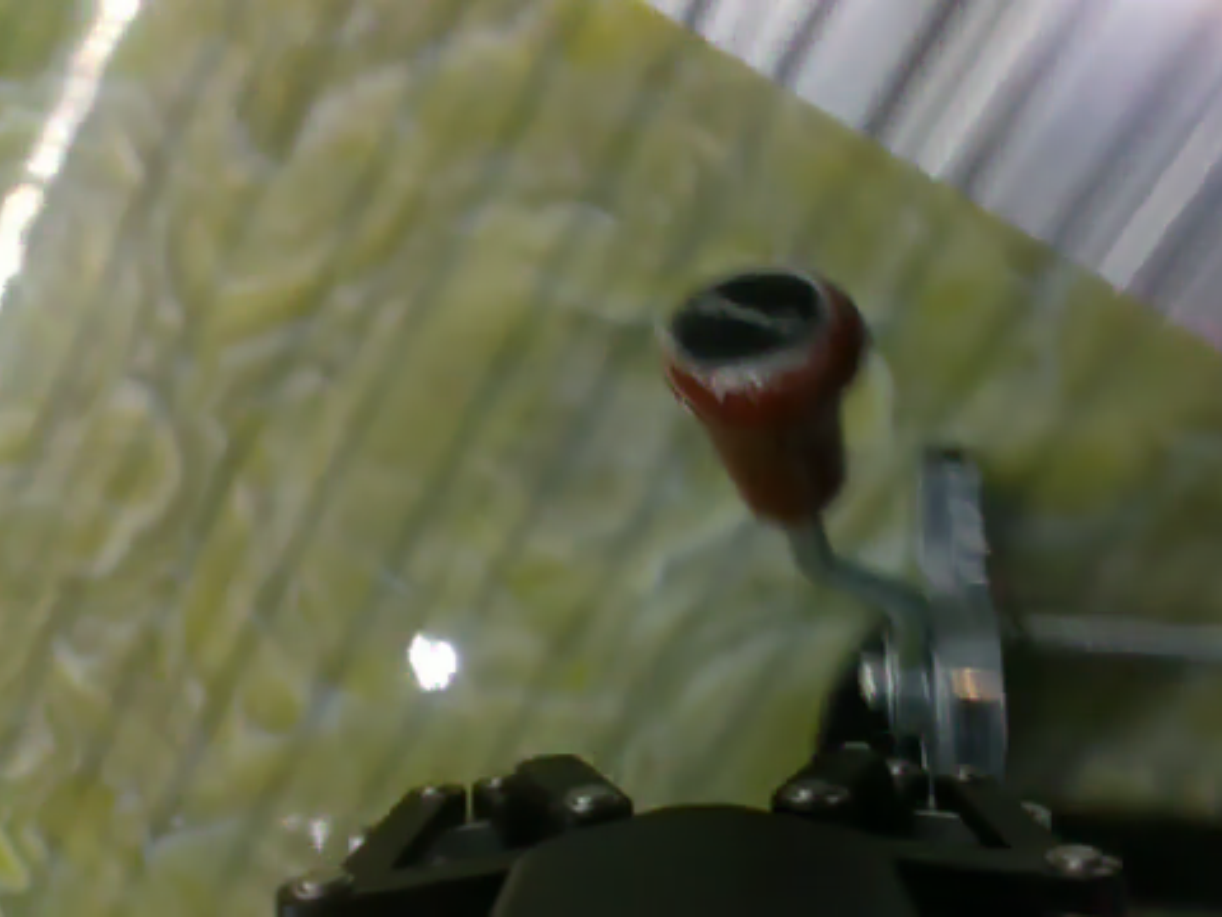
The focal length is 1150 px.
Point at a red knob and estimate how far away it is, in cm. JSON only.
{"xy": [762, 334], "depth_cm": 24.0}
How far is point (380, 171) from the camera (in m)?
0.450
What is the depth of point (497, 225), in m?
0.449
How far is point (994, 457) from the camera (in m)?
0.445
